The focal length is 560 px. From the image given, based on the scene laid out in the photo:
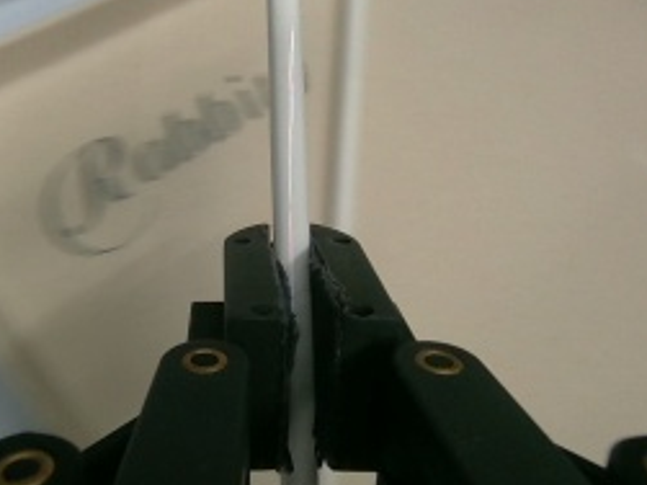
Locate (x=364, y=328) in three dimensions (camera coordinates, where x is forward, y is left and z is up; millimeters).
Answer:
(77, -5, -12)

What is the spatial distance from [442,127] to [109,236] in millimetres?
122

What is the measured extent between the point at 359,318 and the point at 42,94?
5.27 inches

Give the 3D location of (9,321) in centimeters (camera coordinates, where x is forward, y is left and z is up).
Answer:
(13.1, 7.9, -2.0)

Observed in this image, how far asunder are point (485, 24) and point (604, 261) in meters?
0.10

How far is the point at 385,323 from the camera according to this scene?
0.08 metres

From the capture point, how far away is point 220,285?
0.509ft

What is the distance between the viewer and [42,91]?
159 mm

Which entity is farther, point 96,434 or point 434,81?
point 434,81

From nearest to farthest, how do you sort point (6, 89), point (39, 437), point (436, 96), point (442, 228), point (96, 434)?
1. point (39, 437)
2. point (96, 434)
3. point (6, 89)
4. point (442, 228)
5. point (436, 96)

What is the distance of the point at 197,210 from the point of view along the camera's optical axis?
162 millimetres

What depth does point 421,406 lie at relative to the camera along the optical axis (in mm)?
66

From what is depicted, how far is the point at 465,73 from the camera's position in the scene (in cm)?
22.2

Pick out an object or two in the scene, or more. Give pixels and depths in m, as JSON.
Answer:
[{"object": "tray", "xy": [527, 187], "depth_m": 0.208}, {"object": "stick", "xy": [284, 83], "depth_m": 0.117}]

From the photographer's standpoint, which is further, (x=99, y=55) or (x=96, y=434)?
(x=99, y=55)

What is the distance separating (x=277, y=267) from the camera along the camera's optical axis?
0.308 feet

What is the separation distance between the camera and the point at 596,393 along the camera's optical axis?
0.600 ft

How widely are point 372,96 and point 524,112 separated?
2.43 inches
